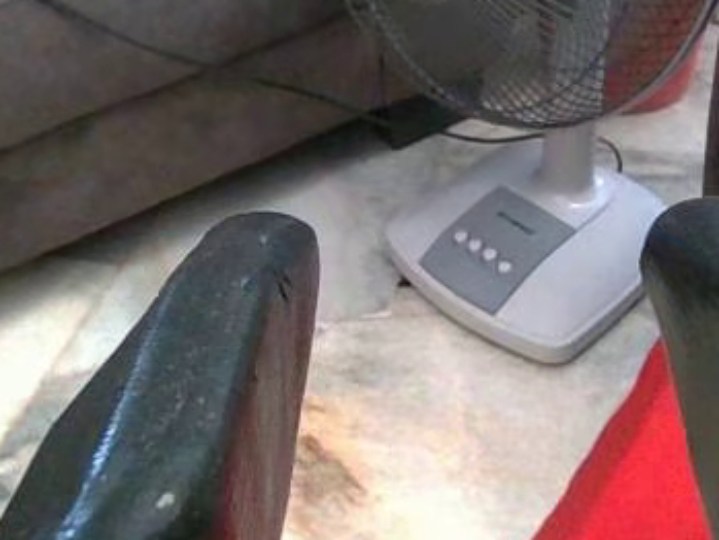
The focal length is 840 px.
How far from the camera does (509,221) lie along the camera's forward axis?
79.5 centimetres

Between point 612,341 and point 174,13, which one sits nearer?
point 174,13

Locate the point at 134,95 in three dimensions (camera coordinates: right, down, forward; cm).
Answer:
(-18.8, -14.7, 70.7)

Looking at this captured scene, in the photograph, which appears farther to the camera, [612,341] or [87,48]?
[612,341]

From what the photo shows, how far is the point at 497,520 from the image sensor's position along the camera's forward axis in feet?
2.162

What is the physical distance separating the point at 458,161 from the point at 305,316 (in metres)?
0.869

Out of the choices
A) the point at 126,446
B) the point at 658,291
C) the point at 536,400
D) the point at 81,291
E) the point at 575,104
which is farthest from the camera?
the point at 81,291

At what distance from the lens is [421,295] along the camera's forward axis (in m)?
0.822

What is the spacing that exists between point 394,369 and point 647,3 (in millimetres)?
404

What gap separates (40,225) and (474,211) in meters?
0.399

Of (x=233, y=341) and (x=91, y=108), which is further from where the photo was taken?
(x=91, y=108)

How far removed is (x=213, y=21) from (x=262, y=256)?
2.116ft

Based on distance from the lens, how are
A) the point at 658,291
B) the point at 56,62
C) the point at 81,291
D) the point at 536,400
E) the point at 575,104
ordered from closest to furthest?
1. the point at 658,291
2. the point at 575,104
3. the point at 56,62
4. the point at 536,400
5. the point at 81,291

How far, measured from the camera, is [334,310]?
2.694ft

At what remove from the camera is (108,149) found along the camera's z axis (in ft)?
2.452

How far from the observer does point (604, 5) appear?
0.503 meters

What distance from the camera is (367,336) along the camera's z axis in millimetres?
796

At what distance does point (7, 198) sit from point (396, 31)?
14.71 inches

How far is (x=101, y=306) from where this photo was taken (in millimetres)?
852

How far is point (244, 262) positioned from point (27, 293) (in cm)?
85.1

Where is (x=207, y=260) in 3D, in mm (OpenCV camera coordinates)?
(-15, -1, 86)

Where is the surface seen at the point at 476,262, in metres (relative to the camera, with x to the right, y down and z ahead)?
(0.109, -0.007, 0.778)

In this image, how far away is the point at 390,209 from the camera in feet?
2.977
